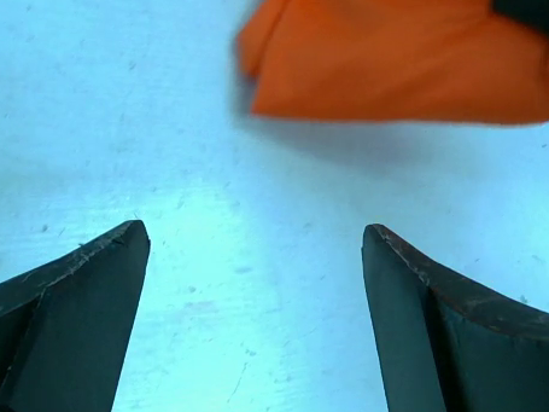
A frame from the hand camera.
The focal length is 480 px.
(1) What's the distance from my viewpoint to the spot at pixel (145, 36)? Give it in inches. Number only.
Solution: 12
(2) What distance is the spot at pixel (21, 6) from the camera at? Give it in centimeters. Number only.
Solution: 28
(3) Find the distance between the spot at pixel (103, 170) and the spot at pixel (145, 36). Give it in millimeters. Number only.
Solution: 98
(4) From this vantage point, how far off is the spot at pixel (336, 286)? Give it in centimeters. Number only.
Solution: 35
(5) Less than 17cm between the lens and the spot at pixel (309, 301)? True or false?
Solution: False.
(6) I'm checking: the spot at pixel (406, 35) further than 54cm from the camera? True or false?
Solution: False.
